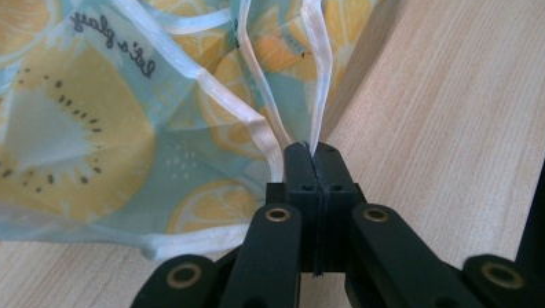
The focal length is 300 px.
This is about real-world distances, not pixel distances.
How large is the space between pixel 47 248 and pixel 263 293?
0.118m

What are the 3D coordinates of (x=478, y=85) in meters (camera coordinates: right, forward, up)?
(0.102, 0.145, 0.034)

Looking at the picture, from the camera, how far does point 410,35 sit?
156 mm

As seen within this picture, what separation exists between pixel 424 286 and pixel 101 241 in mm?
99

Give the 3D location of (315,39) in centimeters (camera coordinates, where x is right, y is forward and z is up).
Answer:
(1.6, 11.1, 4.3)

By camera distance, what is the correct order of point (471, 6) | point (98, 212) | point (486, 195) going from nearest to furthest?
point (98, 212), point (486, 195), point (471, 6)

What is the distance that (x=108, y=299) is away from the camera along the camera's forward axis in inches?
4.66

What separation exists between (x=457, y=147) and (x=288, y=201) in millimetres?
99

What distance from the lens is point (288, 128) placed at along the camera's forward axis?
12.3 cm

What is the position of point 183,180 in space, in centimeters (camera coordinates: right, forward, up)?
(-3.4, 11.6, -1.0)

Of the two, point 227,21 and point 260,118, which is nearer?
point 260,118

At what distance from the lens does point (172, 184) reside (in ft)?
0.374

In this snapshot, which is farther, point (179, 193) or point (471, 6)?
point (471, 6)

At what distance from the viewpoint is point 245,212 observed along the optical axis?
116 millimetres

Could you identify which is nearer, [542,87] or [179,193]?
[179,193]

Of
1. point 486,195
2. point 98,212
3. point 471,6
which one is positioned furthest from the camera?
point 471,6

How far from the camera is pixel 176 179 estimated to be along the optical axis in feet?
0.377

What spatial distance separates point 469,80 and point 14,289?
22.1 cm

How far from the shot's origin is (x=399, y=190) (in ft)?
0.423

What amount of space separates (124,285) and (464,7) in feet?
0.694

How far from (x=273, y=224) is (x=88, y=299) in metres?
0.097

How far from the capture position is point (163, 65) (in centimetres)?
12.9

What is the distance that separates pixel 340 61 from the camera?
0.126 m
